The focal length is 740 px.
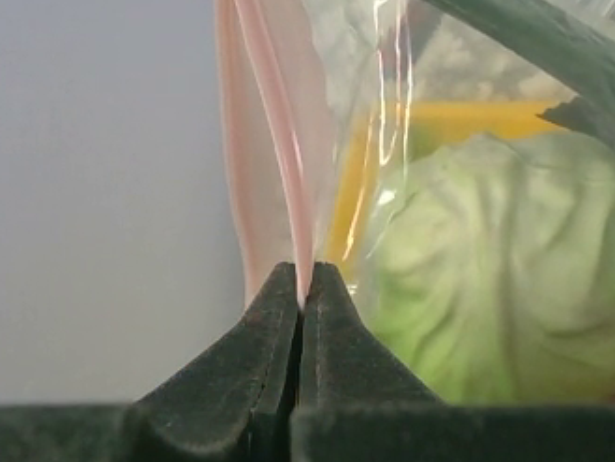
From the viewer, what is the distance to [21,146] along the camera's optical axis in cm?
74.9

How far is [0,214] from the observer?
722 mm

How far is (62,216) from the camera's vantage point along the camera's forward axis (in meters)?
0.753

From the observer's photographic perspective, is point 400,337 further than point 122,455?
Yes

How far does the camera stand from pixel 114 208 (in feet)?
2.568

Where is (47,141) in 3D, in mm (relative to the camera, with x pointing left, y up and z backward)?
(268, 93, -764)

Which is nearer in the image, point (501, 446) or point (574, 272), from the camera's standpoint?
point (501, 446)

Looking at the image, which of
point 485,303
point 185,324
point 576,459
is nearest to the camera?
point 576,459

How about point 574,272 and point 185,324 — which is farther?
point 185,324

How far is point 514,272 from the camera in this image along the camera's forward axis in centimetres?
18.4

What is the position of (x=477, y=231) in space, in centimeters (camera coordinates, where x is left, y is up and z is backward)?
(-4.4, 0.0, -18.7)

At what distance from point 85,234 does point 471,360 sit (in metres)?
0.634

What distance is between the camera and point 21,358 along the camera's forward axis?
2.301ft

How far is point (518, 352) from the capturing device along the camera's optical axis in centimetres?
18.5

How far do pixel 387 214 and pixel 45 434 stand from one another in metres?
0.167

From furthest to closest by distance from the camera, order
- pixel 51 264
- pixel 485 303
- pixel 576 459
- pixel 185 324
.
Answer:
pixel 185 324
pixel 51 264
pixel 485 303
pixel 576 459

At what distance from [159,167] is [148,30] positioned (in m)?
0.169

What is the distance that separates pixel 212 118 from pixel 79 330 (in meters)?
0.289

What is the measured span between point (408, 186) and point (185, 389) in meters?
0.124

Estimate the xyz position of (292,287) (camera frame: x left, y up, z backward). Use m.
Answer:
(0.003, -0.010, -0.132)

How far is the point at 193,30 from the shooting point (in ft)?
2.916

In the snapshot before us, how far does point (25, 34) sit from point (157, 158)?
0.190 m

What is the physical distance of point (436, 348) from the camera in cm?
19.0
